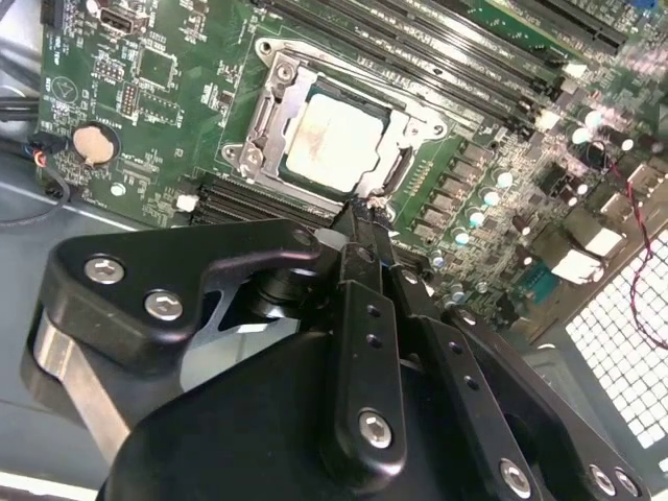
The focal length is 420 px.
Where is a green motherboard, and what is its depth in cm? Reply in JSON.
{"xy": [511, 75], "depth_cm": 19.6}
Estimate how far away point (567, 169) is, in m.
0.22
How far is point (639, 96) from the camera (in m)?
0.20
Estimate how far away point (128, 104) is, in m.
0.21
